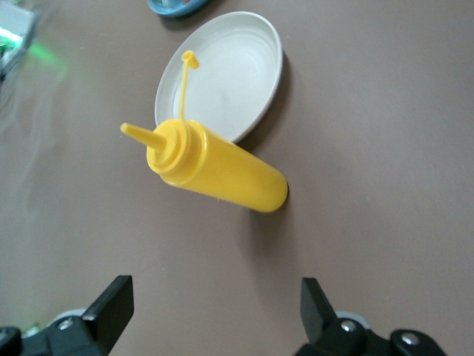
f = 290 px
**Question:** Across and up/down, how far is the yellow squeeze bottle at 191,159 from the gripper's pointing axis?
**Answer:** Left by 0.8 in, up by 2.7 in.

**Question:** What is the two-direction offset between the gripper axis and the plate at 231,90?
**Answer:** Right by 0.1 in, up by 5.8 in.

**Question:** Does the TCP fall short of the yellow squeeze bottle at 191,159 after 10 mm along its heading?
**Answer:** Yes.

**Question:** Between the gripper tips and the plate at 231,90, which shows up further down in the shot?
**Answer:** The gripper tips.

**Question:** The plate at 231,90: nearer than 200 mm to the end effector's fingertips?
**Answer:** No.

